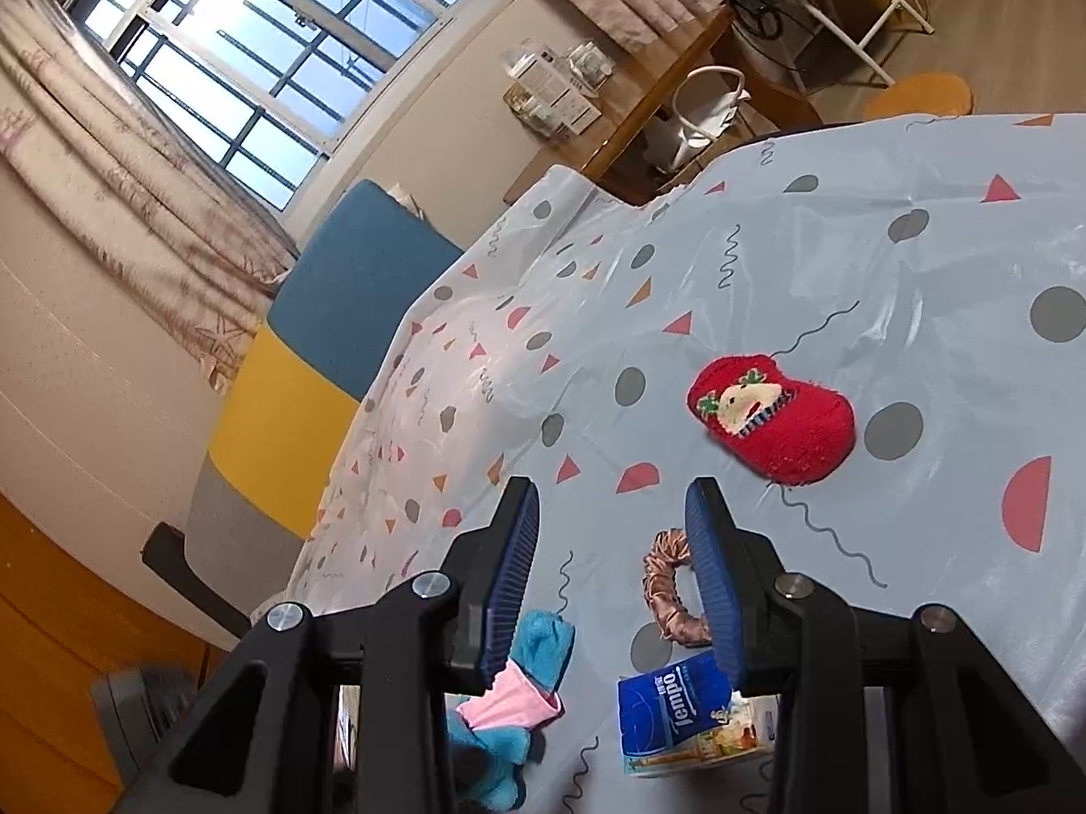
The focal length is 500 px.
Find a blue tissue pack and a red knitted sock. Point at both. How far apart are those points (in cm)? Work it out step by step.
Blue tissue pack: pixel (687, 715), depth ≈ 17.1 cm
Red knitted sock: pixel (772, 420), depth ≈ 24.0 cm
Offset in the image plane ≈ 13.1 cm
Depth offset = 24.0 - 17.1 = 6.9 cm
Total distance = sqrt(offset in the image plane^2 + depth offset^2) = sqrt(13.1^2 + 6.9^2) = 14.8 cm
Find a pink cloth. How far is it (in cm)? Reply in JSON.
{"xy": [512, 703], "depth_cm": 24.7}
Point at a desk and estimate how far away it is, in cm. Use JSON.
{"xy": [662, 68], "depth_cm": 82.9}
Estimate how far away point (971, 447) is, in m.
0.172
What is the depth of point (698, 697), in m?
0.173
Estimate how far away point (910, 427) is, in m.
0.201
